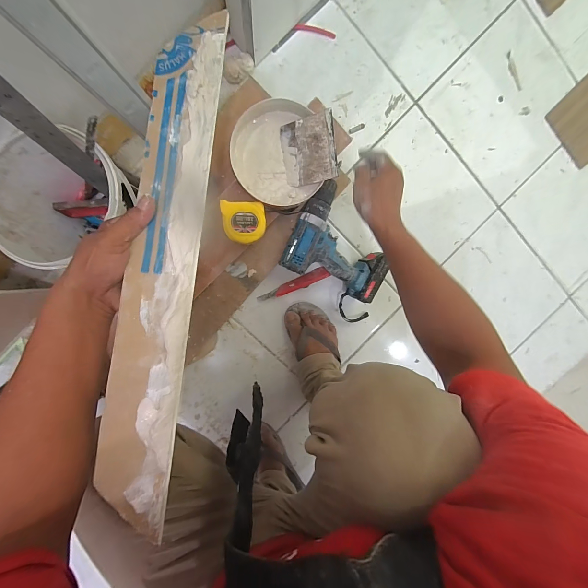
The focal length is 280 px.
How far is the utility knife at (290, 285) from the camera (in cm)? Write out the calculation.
Edge pixels: (260, 301), (326, 270)
True size parallel to the image plane ≈ 16.1 cm
Apparent size = √((326 − 260)² + (301 − 270)²) = 73 px
Distance from the camera = focal length × true size / apparent size = 280 × 16.1 / 73 = 61.8 cm
